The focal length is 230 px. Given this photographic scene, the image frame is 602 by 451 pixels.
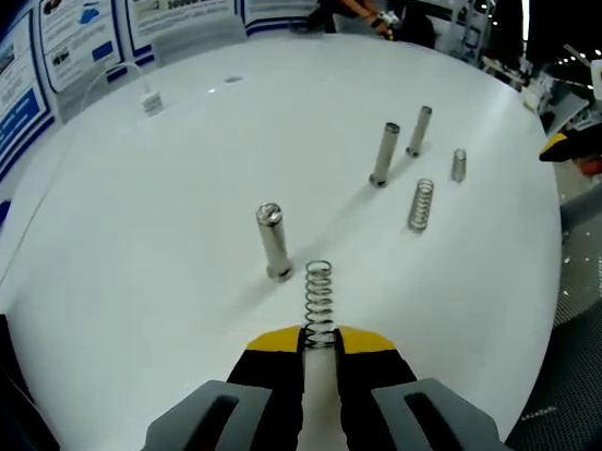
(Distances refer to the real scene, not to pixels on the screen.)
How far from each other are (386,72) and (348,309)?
0.546 metres

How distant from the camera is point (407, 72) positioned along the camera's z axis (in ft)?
1.514

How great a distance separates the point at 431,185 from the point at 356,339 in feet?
0.531

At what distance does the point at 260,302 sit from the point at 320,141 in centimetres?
17.6

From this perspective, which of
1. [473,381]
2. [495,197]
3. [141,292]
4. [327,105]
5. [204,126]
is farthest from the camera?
[327,105]

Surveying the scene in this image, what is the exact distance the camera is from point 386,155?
16.7 centimetres

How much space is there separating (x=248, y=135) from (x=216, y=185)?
8.4 cm

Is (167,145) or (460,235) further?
(167,145)

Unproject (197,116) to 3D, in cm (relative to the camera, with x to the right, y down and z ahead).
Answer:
(-15.3, -15.8, 28.8)

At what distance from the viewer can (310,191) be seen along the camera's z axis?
0.190 metres

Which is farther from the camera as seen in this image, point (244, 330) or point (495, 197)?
point (495, 197)

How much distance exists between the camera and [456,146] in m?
0.244

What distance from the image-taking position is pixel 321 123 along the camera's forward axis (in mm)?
260

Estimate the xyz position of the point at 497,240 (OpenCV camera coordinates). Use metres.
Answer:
(0.180, 0.015, 0.156)

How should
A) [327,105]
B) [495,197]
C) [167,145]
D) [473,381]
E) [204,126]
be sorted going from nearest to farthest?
[473,381] < [495,197] < [167,145] < [204,126] < [327,105]

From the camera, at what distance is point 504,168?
223mm

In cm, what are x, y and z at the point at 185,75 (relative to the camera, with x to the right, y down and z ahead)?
(-31.1, -39.0, 46.1)

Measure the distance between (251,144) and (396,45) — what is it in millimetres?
1205

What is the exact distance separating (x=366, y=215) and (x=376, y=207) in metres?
0.012

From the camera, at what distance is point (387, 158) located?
0.170 meters

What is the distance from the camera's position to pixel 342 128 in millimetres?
254

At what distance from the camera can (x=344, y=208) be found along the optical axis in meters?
0.179

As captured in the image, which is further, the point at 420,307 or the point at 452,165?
the point at 452,165
